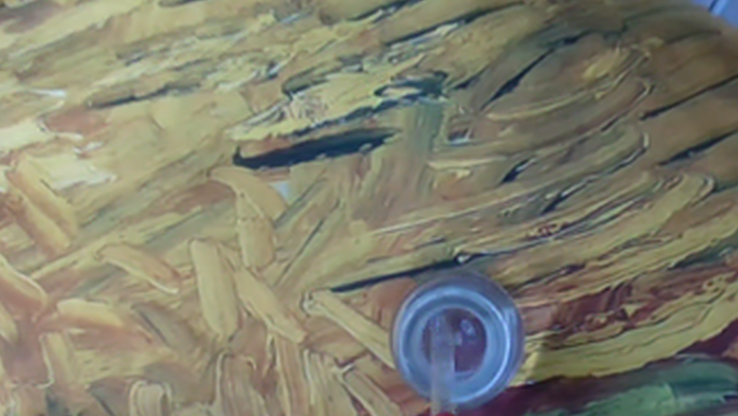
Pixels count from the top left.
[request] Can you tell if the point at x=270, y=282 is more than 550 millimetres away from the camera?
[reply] no
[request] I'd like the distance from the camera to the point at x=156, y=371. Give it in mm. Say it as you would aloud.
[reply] four hundred thirteen millimetres
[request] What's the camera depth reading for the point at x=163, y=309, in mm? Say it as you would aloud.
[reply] four hundred thirteen millimetres
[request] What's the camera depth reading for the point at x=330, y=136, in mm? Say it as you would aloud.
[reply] four hundred seven millimetres
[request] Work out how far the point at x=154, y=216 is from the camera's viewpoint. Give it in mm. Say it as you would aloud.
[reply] four hundred fifteen millimetres
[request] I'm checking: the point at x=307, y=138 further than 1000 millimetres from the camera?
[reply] no
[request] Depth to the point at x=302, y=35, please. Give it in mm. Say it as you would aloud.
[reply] four hundred ten millimetres
